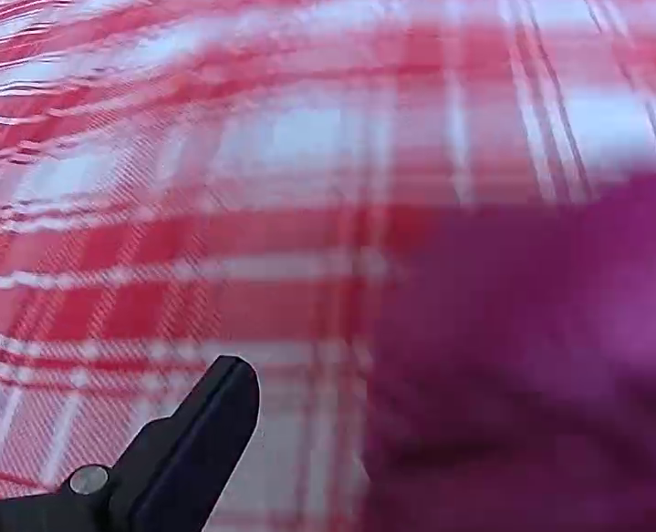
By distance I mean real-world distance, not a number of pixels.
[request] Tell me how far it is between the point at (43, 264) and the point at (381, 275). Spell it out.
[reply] one hundred eighty-one millimetres
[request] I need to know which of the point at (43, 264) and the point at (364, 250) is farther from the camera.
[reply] the point at (43, 264)
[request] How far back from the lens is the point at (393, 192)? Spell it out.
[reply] two hundred fifty-two millimetres
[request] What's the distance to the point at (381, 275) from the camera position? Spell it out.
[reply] two hundred twenty-two millimetres
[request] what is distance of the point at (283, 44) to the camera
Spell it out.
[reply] three hundred seventy-six millimetres
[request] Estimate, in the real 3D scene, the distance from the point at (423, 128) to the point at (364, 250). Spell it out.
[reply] eighty-six millimetres
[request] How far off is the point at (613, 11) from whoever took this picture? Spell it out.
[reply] three hundred forty-eight millimetres
